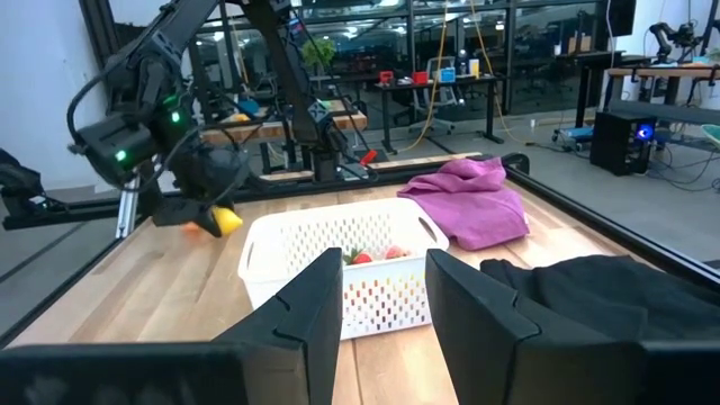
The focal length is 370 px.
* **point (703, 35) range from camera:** 10 ft
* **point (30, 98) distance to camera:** 11 ft
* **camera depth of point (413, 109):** 14 ft
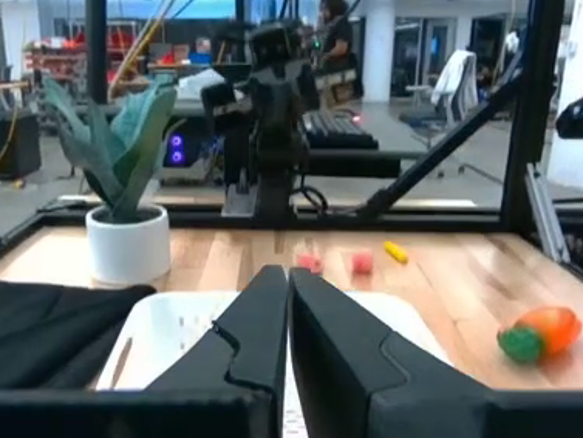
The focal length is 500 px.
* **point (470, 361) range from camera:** 2 ft
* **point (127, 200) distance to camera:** 2 ft
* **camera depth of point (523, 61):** 3 ft
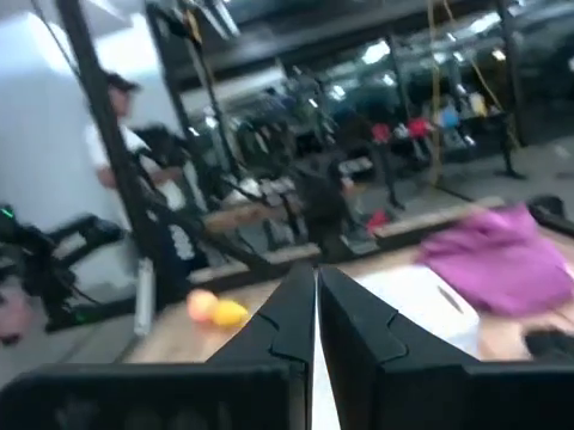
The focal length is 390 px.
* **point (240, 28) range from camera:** 13 ft
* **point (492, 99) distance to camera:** 13 ft
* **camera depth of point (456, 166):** 14 ft
